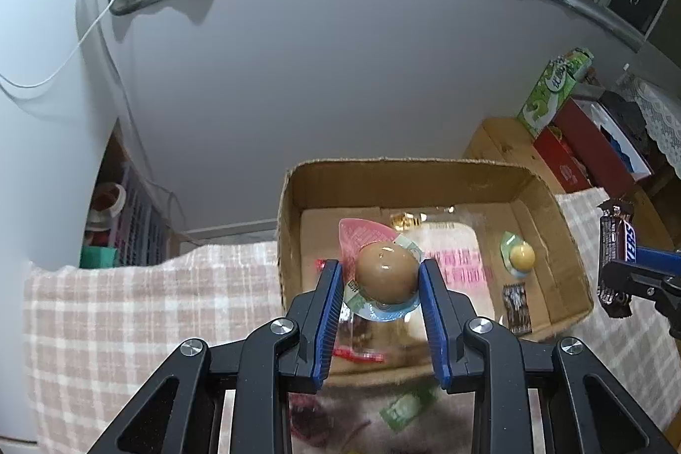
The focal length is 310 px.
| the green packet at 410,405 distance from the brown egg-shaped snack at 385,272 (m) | 0.17 |
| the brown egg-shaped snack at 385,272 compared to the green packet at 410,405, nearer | brown egg-shaped snack |
